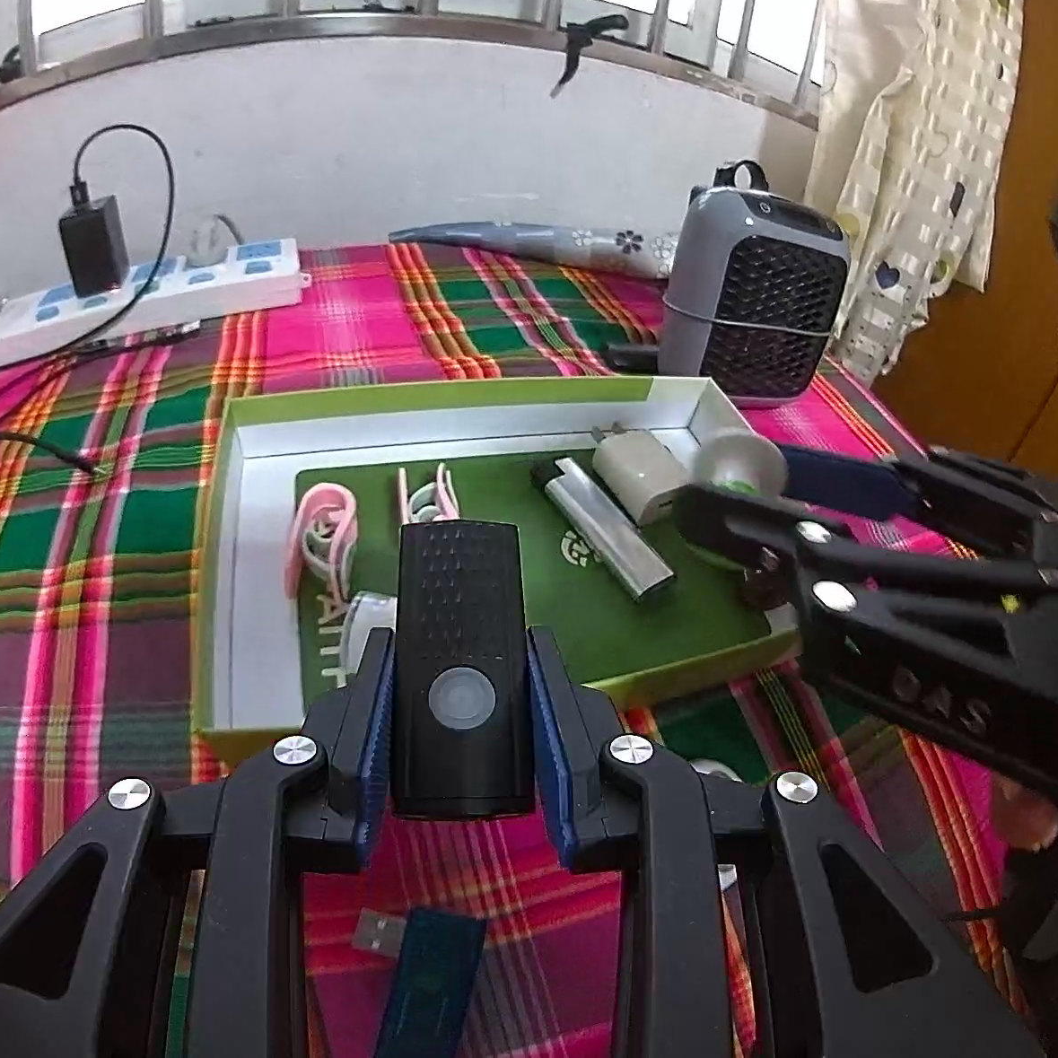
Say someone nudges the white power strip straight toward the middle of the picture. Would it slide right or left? right
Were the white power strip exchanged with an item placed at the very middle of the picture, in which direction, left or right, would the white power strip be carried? right
